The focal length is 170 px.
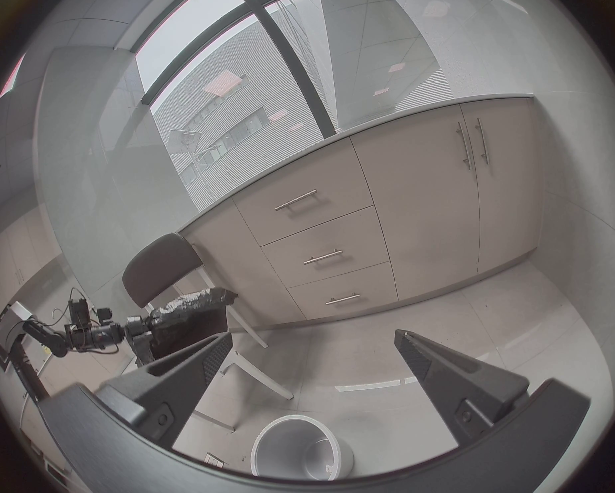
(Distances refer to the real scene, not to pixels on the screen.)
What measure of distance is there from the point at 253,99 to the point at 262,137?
237 mm

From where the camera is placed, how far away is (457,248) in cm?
51.0

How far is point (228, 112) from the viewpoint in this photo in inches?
32.51

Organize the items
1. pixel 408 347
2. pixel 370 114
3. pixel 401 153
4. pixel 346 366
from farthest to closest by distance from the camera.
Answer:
pixel 370 114 > pixel 346 366 > pixel 401 153 > pixel 408 347

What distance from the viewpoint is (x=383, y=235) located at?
553mm

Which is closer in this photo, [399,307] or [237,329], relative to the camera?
[399,307]

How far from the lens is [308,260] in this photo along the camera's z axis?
0.655 meters

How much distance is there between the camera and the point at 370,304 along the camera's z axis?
2.333 ft

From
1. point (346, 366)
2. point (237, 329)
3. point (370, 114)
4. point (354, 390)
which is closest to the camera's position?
point (354, 390)

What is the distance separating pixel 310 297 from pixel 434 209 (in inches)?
23.54

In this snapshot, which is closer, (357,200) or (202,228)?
(357,200)

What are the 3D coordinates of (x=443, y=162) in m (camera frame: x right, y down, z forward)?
(0.406, -0.252, 0.397)

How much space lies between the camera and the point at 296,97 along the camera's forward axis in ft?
2.455

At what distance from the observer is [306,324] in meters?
0.949

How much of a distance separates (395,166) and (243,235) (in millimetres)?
585

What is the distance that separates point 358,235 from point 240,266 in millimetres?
522

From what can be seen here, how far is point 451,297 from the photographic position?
645 mm

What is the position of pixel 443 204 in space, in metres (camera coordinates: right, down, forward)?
(0.435, -0.135, 0.454)

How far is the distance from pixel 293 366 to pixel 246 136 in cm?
128.8

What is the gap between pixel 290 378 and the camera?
0.675 meters

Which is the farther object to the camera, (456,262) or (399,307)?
(399,307)

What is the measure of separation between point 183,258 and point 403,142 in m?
0.905

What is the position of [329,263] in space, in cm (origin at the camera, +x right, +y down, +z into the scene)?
(8.5, 6.3, 64.3)
